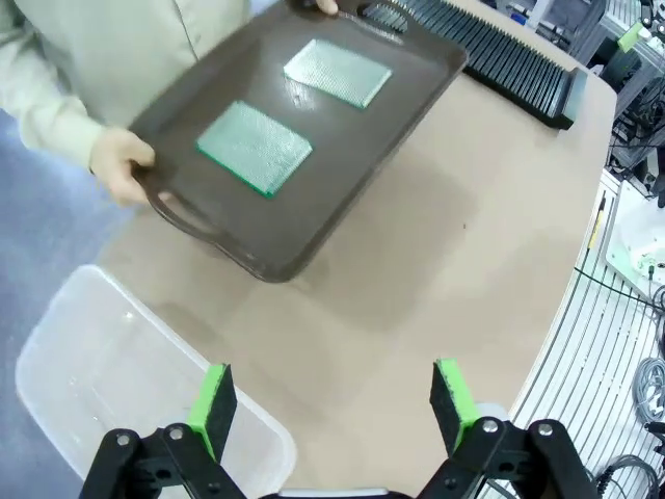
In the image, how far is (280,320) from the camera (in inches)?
18.07

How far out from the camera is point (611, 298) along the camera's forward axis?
62.1 cm

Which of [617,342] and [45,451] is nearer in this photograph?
[617,342]

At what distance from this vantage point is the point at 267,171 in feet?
1.278

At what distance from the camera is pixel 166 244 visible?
1.592 feet

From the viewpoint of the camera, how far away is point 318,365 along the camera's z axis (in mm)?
443

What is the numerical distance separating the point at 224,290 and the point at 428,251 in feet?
0.898

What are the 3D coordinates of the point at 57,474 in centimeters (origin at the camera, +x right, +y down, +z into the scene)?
(-117.3, 93.6, 107.0)

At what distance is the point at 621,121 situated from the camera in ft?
4.842

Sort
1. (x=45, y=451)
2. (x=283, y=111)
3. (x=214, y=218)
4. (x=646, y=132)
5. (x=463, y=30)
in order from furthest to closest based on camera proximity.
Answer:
(x=646, y=132), (x=45, y=451), (x=463, y=30), (x=283, y=111), (x=214, y=218)

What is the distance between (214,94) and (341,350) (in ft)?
1.175

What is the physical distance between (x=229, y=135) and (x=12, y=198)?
6.239 feet

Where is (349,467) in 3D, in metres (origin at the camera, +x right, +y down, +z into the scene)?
(0.019, 0.257, 0.403)

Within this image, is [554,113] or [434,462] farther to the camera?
[554,113]

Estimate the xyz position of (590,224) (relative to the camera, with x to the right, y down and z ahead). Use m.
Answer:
(0.547, -0.064, 0.668)

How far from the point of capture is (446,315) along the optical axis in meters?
0.467

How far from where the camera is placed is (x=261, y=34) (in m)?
0.458

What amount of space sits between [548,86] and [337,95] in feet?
1.510

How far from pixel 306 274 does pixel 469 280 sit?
0.716 feet

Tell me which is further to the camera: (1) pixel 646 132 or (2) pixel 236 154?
(1) pixel 646 132

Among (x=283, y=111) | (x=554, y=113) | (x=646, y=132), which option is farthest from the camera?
(x=646, y=132)

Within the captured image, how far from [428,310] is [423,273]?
49mm

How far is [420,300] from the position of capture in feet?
1.550
